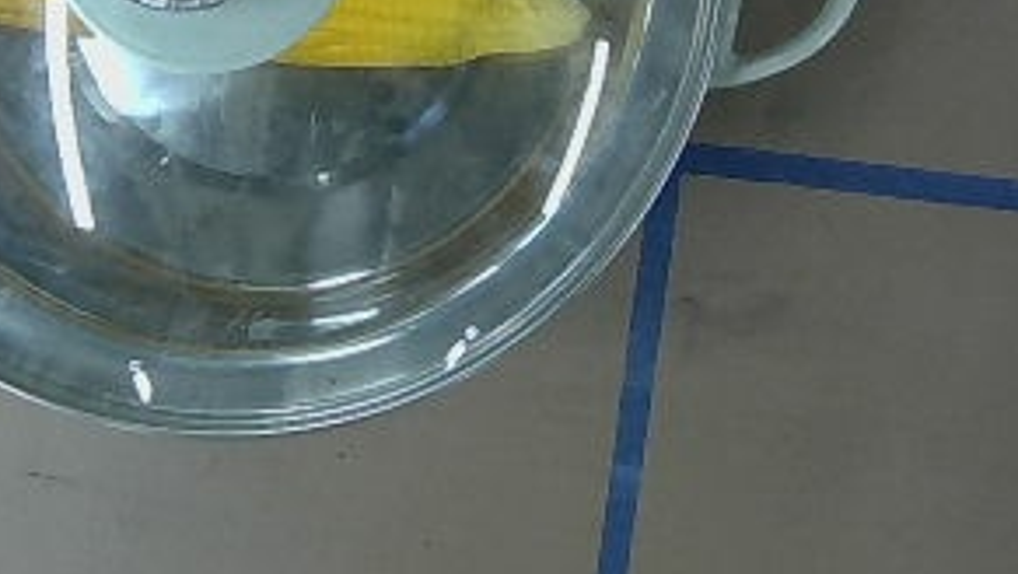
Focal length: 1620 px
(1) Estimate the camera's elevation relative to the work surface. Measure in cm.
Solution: The lens's height over the work surface is 51.7 centimeters.
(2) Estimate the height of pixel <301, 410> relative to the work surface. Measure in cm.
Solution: Measured up from the work surface, pixel <301, 410> is at 13.3 centimeters.
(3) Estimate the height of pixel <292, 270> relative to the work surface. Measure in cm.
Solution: Relative to the work surface, the height of pixel <292, 270> is 6.3 centimeters.
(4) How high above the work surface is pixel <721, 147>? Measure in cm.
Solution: Relative to the work surface, the height of pixel <721, 147> is 0.0 centimeters.
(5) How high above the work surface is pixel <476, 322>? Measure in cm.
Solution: Relative to the work surface, the height of pixel <476, 322> is 13.0 centimeters.
